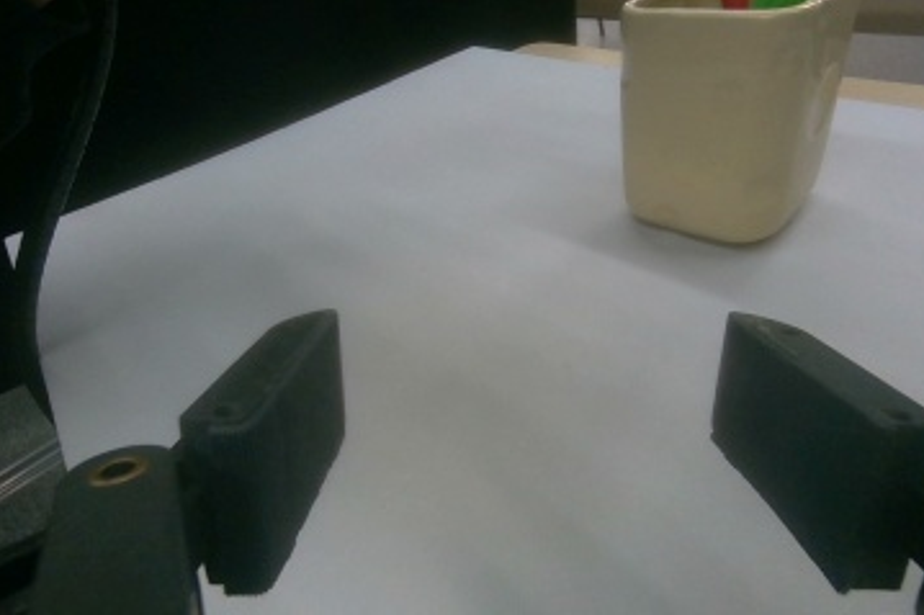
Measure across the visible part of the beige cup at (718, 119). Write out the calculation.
Real size ≈ 9.6 cm
Opposite edges: (624, 119), (830, 119)
Size in pixels = 830 - 624 = 206 px
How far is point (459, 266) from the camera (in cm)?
31.2
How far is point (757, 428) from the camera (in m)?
0.09
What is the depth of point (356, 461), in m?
0.22
